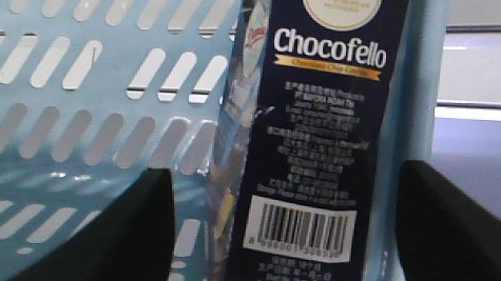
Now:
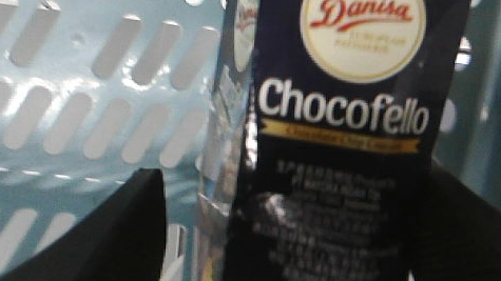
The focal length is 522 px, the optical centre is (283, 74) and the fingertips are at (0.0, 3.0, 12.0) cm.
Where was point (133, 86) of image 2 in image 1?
[158, 106]
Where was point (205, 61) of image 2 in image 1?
[215, 80]
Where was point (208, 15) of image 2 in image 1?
[218, 46]
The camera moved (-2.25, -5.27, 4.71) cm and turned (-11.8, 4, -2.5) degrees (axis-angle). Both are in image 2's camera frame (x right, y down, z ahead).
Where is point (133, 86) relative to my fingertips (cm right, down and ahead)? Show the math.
Match in image 1: (158, 106)
Lens distortion: small
Corrected for the turn = (158, 106) rotated by (11.8, -4, 2.5) degrees = (118, -9)
Shift in y = -9 - 86 = -95 px
Pixels from centre = -9 - 74 = -83 px
Depth = (focal length · move down - pixels from centre · move ahead) / shift = (522 · (-5.27) - (-83) · 4.71) / (-95) = (-2750.94 - (-390.93)) / (-95) = -2360.01 / (-95) = 24.8 cm
Right of the camera = (x - centre x) · depth / focal length = (133 - 283) · 24.8 / 522 = -7.1 cm
Down from the camera = (y - centre y) · depth / focal length = (86 - 74) · 24.8 / 522 = 0.6 cm
From the fingertips = (right, down, depth) - fingertips = (-7.1, 0.6, 24.8) - (0.0, 3.0, 12.0) = (-7.1, -2.4, 12.8) cm
Is that point where the fingertips would close? no
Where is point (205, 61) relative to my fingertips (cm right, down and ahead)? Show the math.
Match in image 1: (215, 80)
Lens distortion: small
Corrected for the turn = (215, 80) rotated by (11.8, -4, 2.5) degrees = (178, -33)
Shift in y = -33 - 61 = -94 px
Pixels from centre = -33 - 74 = -107 px
Depth = (focal length · move down - pixels from centre · move ahead) / shift = (522 · (-5.27) - (-107) · 4.71) / (-94) = (-2750.94 - (-503.97)) / (-94) = -2246.97 / (-94) = 23.9 cm
Right of the camera = (x - centre x) · depth / focal length = (205 - 283) · 23.9 / 522 = -3.6 cm
Down from the camera = (y - centre y) · depth / focal length = (61 - 74) · 23.9 / 522 = -0.6 cm
From the fingertips = (right, down, depth) - fingertips = (-3.6, -0.6, 23.9) - (0.0, 3.0, 12.0) = (-3.6, -3.6, 11.9) cm
Is that point where the fingertips would close? no
